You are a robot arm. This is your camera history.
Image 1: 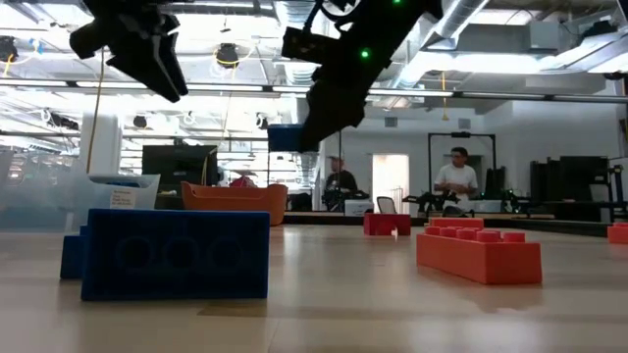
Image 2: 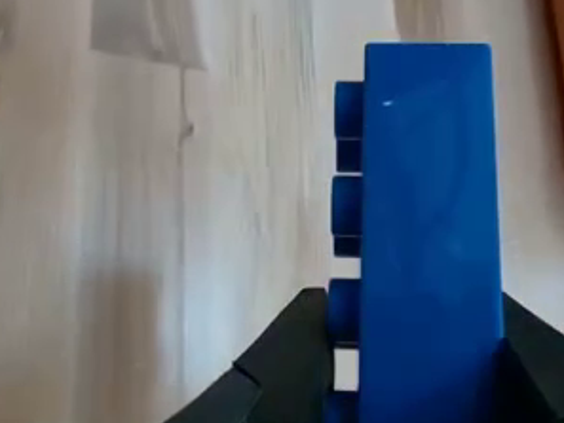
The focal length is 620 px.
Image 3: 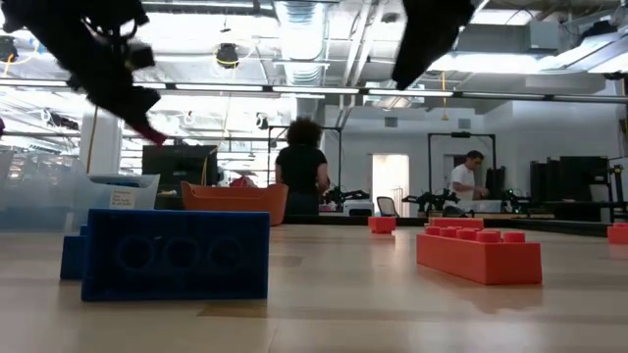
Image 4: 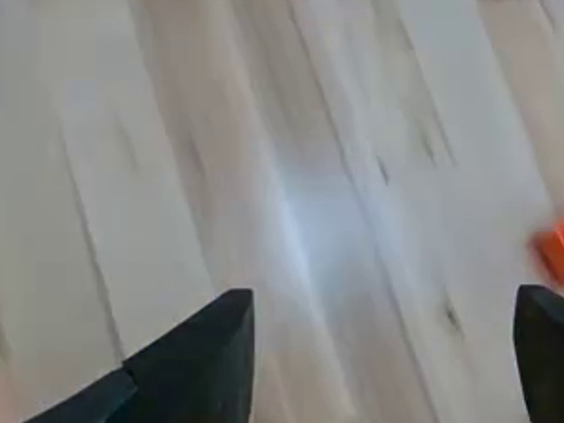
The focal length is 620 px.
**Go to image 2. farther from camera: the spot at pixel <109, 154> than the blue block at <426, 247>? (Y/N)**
Y

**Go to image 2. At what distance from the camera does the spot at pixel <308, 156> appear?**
24.2 cm

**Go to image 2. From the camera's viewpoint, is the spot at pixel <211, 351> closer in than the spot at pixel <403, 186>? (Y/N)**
N

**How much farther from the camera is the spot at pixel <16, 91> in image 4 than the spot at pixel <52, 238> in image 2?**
8.7 cm

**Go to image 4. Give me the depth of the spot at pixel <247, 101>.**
29.6 cm

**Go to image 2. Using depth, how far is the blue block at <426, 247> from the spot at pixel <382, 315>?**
1.1 cm

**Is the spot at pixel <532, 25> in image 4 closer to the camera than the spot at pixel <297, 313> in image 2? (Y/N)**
N

